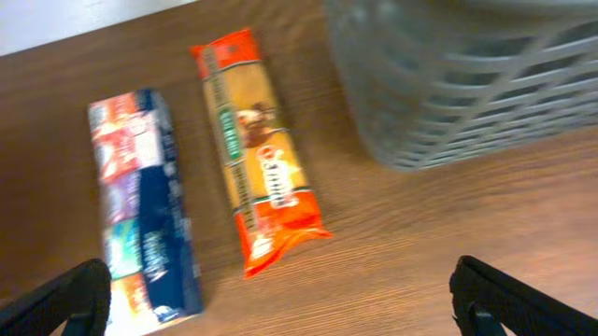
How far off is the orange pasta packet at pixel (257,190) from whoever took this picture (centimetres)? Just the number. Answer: 32
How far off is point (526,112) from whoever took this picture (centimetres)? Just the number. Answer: 19
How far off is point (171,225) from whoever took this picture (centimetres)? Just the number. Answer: 30
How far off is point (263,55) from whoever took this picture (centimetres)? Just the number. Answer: 42
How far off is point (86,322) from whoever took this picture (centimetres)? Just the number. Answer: 8
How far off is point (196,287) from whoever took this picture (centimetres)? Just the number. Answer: 31
